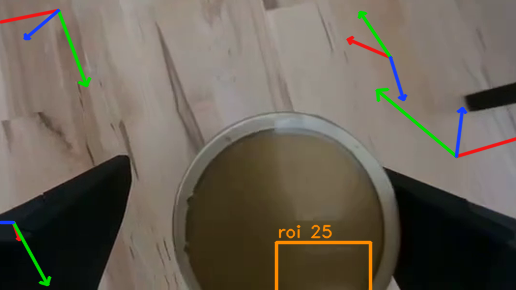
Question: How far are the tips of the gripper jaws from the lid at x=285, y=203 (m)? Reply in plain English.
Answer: Distance is 0.031 metres.

